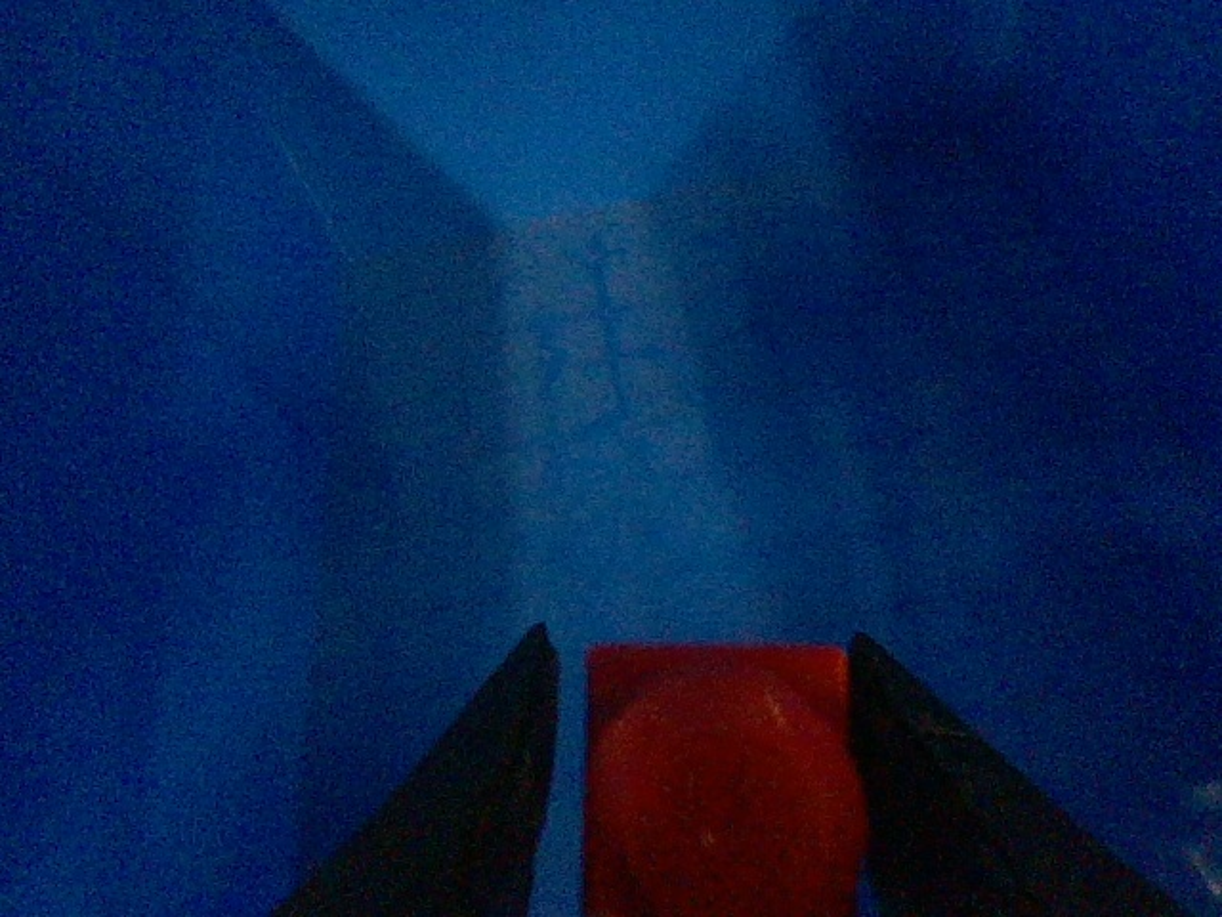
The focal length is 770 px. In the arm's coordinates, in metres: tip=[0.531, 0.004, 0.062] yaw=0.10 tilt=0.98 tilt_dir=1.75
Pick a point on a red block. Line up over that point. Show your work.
Red block: pixel (716, 784)
Going straight down, the gripper lands at: (690, 648)
Offset right in the image ≈ 0.003 m
Offset up in the image ≈ -0.017 m
Image right, in the arm's axes = (cos(yaw), sin(yaw)) = (cos(0.10), sin(0.10)) = (0.995, 0.100)
Image up, in the arm's axes = (-sin(yaw), cos(yaw)) = (-0.100, 0.995)
Move = offset right * image right + offset up * image up = 0.003 * (0.995, 0.100) + (-0.017) * (-0.100, 0.995) = (0.005, -0.017) m
New position = tip + move = (0.531, 0.004) + (0.005, -0.017) = (0.536, -0.013) m
Distance to move = sqrt(0.005^2 + (-0.017)^2) = 0.018 m
Lined up before moving (within 0.02 m)? 0.018 < 0.02, so yes
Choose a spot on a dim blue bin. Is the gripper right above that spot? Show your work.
Dim blue bin: pixel (231, 480)
Going straight down, the gripper lands at: (690, 648)
Offset right in the image ≈ -0.151 m
Offset up in the image ≈ 0.080 m
Image right, in the arm's axes = (cos(yaw), sin(yaw)) = (cos(0.10), sin(0.10)) = (0.995, 0.100)
Image up, in the arm's axes = (-sin(yaw), cos(yaw)) = (-0.100, 0.995)
Move = offset right * image right + offset up * image up = -0.151 * (0.995, 0.100) + 0.080 * (-0.100, 0.995) = (-0.158, 0.065) m
New position = tip + move = (0.531, 0.004) + (-0.158, 0.065) = (0.373, 0.069) m
Distance to move = sqrt((-0.158)^2 + 0.065^2) = 0.171 m
Lined up (within 0.02 m)? 0.171 >= 0.02, so no
